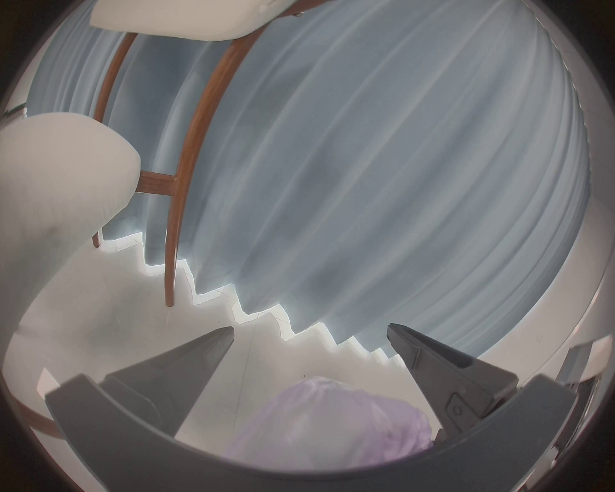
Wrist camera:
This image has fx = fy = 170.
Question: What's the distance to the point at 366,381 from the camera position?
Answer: around 0.638 m

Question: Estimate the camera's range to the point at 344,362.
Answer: around 0.675 m

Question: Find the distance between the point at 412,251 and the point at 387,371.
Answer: around 0.738 m

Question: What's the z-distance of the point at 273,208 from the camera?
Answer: around 0.437 m

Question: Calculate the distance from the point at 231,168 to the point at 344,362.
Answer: around 0.890 m

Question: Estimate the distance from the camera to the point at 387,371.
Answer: around 0.743 m

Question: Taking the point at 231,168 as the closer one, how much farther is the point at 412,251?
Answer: around 0.115 m

